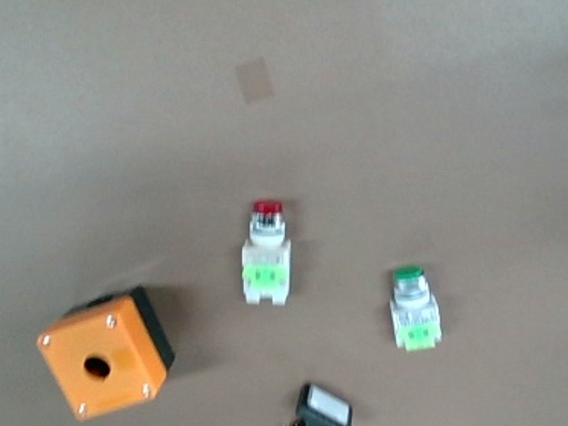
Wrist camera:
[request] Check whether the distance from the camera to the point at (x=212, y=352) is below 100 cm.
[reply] Yes
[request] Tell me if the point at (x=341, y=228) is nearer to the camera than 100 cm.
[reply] Yes
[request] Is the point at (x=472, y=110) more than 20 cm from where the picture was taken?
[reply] Yes
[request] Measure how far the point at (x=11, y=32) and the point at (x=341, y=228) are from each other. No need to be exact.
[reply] 30 cm
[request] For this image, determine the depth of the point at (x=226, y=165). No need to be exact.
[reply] 48 cm
